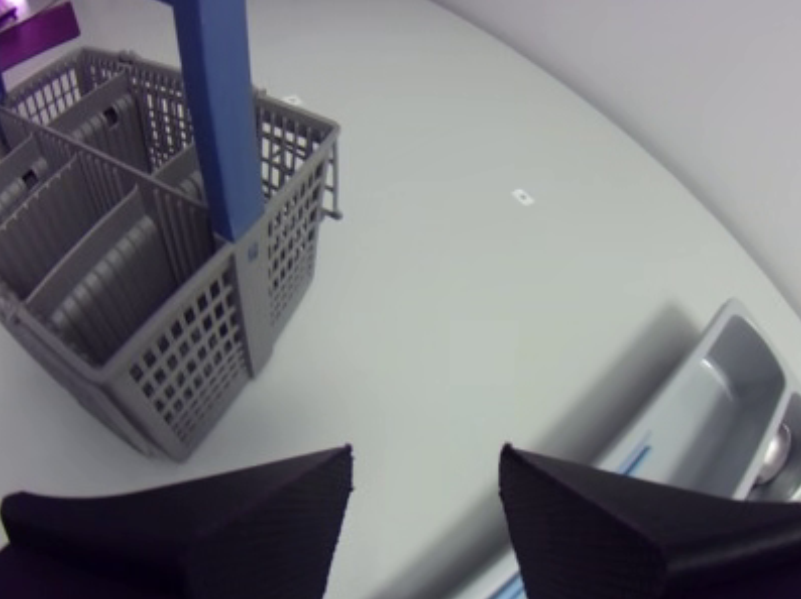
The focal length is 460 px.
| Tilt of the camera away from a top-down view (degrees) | 36 deg |
